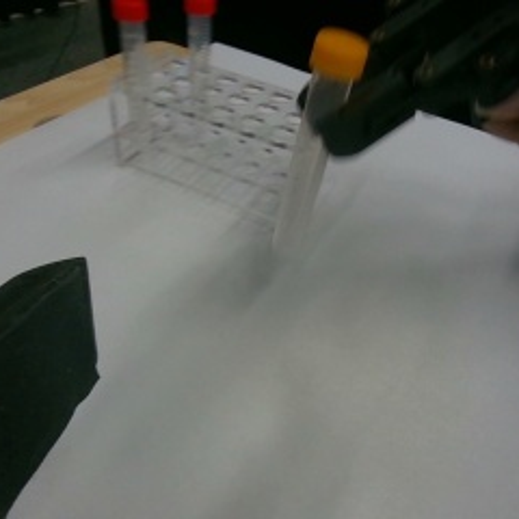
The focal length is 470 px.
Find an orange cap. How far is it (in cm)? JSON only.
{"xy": [340, 46], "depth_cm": 17.7}
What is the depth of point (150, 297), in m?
0.296
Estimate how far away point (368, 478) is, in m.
0.230
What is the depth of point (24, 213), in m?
0.338
